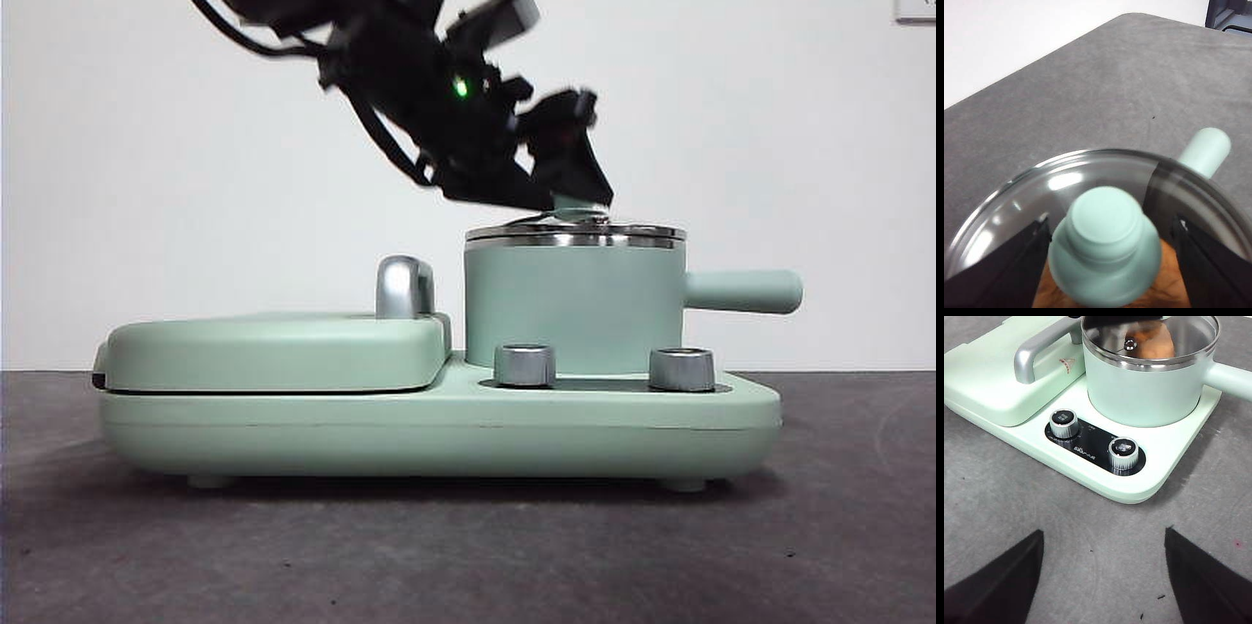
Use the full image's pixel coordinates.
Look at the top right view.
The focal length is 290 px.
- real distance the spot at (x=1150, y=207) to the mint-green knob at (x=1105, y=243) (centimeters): 8.9
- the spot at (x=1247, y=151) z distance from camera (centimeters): 39.0
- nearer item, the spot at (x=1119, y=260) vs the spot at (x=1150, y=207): spot at (x=1119, y=260)
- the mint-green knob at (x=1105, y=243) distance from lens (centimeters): 10.6
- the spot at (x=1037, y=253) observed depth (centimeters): 10.8
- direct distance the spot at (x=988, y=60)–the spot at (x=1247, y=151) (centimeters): 43.9
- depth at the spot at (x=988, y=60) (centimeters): 51.2
